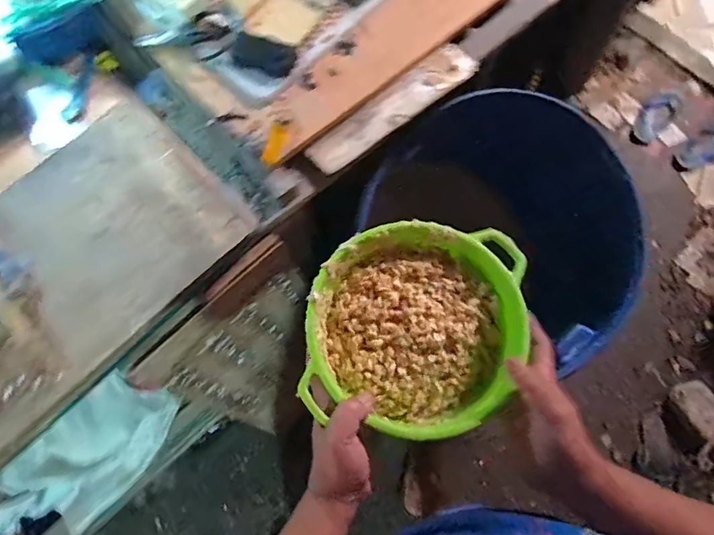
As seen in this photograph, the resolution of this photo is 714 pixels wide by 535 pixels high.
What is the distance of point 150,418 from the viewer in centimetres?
119.0

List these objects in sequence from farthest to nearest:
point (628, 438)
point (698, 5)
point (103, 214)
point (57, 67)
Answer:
point (698, 5), point (628, 438), point (57, 67), point (103, 214)

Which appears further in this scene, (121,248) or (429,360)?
(121,248)

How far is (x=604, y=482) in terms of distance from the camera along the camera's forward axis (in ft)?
1.314

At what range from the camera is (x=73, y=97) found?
30.89 inches

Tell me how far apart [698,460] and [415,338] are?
4.249ft

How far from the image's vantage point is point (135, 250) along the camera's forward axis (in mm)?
730

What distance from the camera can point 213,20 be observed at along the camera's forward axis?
2.554 ft

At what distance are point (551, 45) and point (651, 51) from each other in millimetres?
428

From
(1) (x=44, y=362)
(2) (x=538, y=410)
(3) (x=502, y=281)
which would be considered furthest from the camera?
(1) (x=44, y=362)

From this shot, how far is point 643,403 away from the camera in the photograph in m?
1.429

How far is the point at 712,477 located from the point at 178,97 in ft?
5.304

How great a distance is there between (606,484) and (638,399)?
4.018 ft

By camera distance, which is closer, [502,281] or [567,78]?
[502,281]

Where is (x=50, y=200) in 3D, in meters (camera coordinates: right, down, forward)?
(-0.456, -0.100, 0.686)

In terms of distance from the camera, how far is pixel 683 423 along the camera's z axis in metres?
1.383

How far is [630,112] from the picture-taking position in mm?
1713

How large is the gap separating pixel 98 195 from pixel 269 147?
269 millimetres

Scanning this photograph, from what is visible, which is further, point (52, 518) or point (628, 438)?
point (628, 438)

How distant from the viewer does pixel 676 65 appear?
1.781 metres

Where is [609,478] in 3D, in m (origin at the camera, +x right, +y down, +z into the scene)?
(0.206, 0.173, 0.401)

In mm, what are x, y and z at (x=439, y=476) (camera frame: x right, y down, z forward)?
(216, 556, 1281)

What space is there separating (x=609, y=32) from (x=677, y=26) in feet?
1.350
